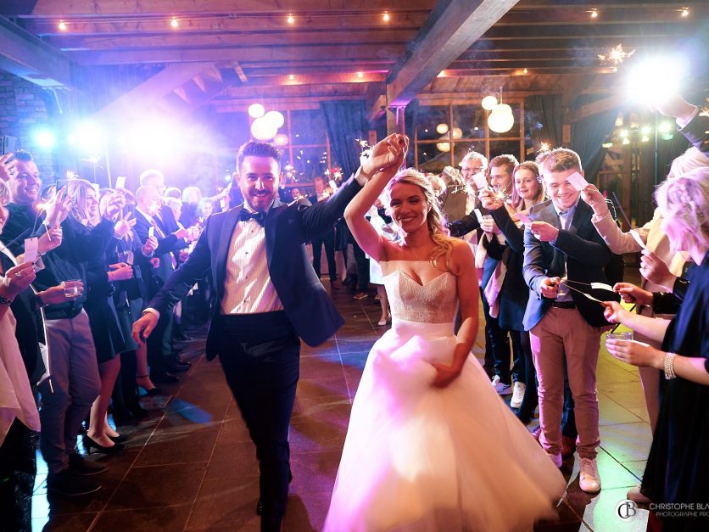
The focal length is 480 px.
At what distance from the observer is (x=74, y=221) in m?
3.10

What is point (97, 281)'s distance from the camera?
333 cm

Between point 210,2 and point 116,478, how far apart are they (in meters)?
4.89

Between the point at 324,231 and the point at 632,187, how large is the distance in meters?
11.6

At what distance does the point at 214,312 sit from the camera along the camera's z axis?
2447mm

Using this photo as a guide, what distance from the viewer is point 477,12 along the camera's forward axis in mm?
4133

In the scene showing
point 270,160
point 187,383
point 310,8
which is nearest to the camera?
point 270,160

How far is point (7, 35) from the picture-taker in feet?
17.1

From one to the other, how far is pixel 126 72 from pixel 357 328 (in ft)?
18.1

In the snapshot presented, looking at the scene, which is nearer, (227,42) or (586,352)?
(586,352)

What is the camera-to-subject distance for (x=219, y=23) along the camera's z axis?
592 cm

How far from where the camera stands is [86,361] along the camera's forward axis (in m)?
3.03

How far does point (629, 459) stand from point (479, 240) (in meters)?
2.01

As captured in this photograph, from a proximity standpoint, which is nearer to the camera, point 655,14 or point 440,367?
point 440,367

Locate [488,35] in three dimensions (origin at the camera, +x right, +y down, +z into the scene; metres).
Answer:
(1.92, -3.29, 6.88)

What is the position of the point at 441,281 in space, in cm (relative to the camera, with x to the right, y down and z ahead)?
(38, 7, 211)

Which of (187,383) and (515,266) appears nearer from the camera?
(515,266)

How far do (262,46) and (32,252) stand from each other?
219 inches

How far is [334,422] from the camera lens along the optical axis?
144 inches

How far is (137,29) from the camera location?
593cm

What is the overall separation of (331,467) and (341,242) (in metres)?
6.72

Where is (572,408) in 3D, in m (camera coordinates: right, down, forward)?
(1.37, 0.89, 3.01)

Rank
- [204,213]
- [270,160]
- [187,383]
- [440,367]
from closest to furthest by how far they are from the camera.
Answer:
1. [440,367]
2. [270,160]
3. [187,383]
4. [204,213]
